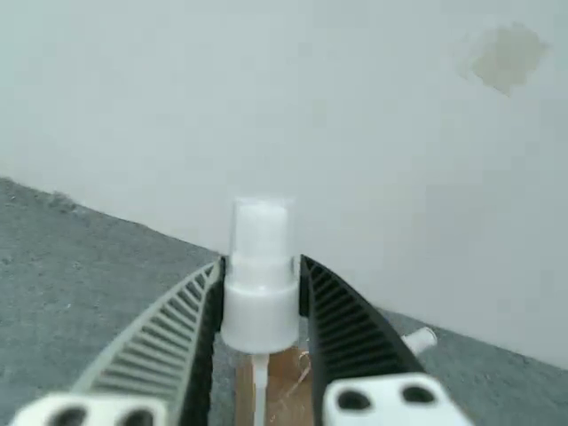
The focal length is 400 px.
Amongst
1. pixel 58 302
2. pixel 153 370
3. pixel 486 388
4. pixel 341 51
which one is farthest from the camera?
pixel 486 388

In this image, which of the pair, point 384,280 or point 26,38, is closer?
point 26,38

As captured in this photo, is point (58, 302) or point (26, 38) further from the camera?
point (26, 38)

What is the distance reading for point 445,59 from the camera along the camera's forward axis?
1.611 feet

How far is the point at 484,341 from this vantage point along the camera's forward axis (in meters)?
0.670

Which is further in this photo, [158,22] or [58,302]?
[158,22]

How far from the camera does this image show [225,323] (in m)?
0.122

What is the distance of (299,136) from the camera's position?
1.771 ft

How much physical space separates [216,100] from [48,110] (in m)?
0.232

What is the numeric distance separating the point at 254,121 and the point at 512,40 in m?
0.329

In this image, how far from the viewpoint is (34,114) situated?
549 millimetres

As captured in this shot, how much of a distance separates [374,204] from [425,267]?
0.134 m

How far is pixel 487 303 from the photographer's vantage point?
63.5 cm

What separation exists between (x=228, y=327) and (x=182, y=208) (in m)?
0.492

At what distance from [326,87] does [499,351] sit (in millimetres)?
507

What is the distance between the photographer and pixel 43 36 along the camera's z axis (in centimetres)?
50.6

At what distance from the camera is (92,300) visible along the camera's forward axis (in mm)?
429

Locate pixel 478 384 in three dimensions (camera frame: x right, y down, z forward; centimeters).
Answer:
(27.8, 24.2, 57.4)

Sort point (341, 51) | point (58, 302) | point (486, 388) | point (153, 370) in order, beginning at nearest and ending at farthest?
point (153, 370) < point (58, 302) < point (341, 51) < point (486, 388)

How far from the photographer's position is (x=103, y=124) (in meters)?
0.550

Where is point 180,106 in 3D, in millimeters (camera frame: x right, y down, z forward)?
(-138, -146, 535)

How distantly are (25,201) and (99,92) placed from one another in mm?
169

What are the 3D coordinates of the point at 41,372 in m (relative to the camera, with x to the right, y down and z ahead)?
(-0.210, 0.135, 0.346)
